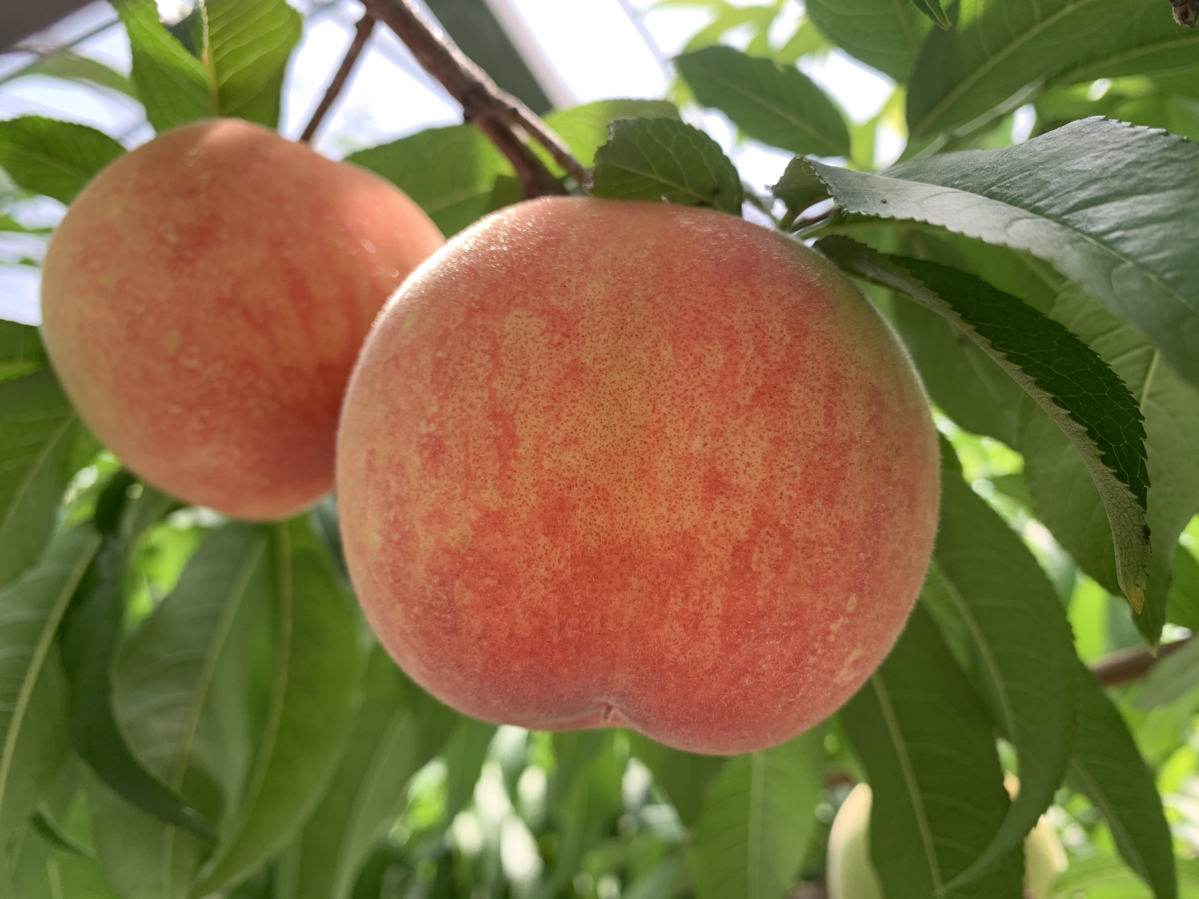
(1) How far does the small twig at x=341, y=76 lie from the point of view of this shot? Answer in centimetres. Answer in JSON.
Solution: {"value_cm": 26.2}
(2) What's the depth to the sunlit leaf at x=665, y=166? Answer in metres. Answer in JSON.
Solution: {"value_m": 0.202}
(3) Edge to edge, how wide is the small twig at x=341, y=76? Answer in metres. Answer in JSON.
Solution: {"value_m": 0.003}
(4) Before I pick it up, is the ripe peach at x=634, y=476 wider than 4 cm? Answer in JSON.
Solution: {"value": true}
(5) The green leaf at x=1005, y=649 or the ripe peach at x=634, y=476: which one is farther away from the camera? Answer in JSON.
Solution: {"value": "green leaf"}
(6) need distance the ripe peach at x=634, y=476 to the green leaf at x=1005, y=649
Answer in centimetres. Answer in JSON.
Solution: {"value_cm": 10.1}
